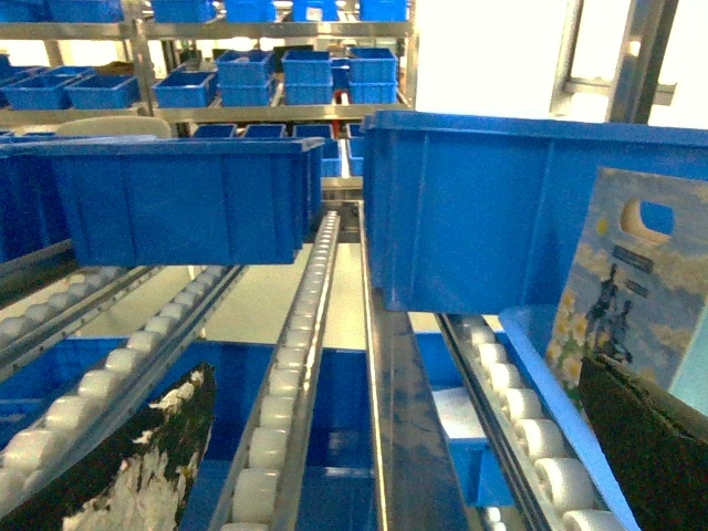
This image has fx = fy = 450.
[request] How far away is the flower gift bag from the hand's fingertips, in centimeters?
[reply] 20.7 cm
